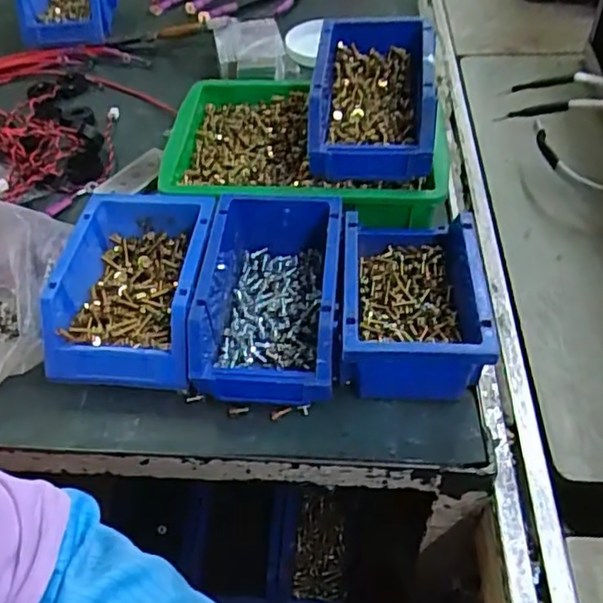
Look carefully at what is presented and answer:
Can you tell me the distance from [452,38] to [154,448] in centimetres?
74.1

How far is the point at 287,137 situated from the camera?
1.973 ft

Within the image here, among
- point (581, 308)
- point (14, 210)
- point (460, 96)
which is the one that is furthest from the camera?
point (460, 96)

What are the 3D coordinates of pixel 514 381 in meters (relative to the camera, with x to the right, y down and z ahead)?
(0.169, 0.063, 0.480)

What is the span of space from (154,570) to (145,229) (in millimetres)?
306

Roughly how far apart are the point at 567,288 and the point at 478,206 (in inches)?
5.06

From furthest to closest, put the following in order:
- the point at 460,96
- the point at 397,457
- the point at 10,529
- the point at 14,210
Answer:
the point at 460,96
the point at 14,210
the point at 397,457
the point at 10,529

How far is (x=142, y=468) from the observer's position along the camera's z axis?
1.456ft

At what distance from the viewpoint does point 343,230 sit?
47.7 cm

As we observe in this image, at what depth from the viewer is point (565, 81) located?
0.607 meters

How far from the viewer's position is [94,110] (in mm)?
729

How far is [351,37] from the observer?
0.572 metres

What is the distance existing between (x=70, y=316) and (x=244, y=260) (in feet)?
0.500

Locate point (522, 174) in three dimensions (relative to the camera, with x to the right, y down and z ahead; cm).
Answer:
(24.0, -13.8, 65.6)

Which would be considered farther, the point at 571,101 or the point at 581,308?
the point at 571,101

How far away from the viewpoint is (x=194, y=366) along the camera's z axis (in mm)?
430

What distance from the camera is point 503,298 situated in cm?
54.1

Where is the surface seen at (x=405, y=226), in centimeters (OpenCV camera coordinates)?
(9.1, -6.6, 53.1)

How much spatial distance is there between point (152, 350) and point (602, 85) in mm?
502

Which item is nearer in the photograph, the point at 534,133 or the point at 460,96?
the point at 534,133

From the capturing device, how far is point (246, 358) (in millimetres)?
473

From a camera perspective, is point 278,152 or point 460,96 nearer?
point 278,152

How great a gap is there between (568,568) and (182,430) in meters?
0.276
